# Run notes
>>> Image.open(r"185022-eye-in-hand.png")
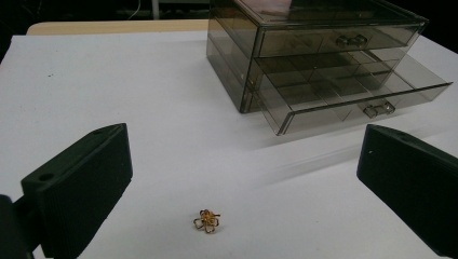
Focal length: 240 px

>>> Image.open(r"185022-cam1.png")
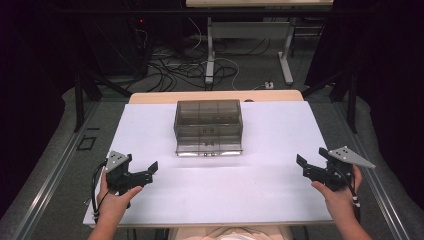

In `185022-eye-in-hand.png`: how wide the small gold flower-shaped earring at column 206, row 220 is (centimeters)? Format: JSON {"value_cm": 1.6}
